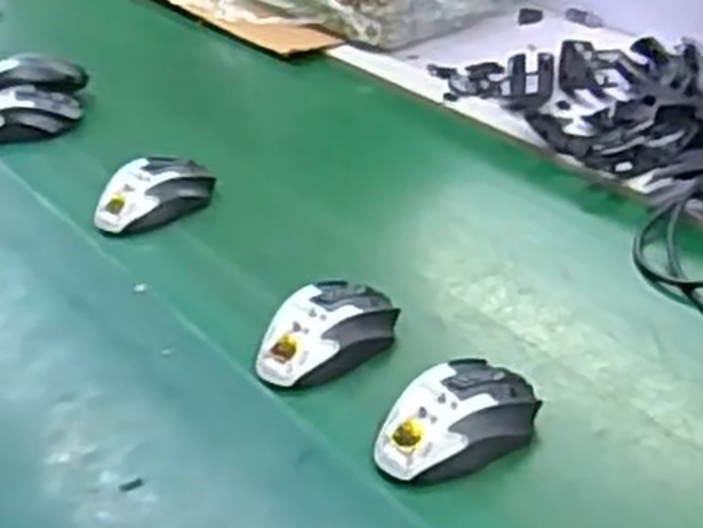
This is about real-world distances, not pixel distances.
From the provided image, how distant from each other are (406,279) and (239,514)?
0.28 m

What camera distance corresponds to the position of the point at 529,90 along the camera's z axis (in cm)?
115.0

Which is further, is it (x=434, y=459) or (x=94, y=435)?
(x=94, y=435)

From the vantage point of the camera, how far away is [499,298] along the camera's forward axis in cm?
83.7

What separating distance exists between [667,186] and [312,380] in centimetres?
37.3

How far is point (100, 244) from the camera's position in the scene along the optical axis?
939mm

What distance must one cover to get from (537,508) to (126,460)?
0.27 meters

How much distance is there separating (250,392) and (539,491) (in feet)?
0.70

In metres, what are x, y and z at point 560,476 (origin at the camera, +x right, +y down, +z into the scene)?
(0.132, 0.135, 0.682)

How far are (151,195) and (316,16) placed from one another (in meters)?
0.41

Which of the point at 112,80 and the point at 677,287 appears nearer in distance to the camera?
the point at 677,287

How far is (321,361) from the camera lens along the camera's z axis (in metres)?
0.76

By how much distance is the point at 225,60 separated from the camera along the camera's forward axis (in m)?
1.30

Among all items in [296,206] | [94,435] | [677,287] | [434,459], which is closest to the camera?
[434,459]

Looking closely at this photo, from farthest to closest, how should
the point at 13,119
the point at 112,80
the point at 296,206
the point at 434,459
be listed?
the point at 112,80, the point at 13,119, the point at 296,206, the point at 434,459

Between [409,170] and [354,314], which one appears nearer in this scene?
[354,314]

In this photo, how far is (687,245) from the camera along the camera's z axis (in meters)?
0.88

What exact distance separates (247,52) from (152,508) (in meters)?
0.75

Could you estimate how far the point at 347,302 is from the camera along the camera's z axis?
2.640 feet

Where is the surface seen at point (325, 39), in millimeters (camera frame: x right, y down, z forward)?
(-31, -264, 1276)

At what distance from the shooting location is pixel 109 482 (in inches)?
27.50

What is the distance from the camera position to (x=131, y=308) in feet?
2.81

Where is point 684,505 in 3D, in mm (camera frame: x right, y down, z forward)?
(204, 148, 654)
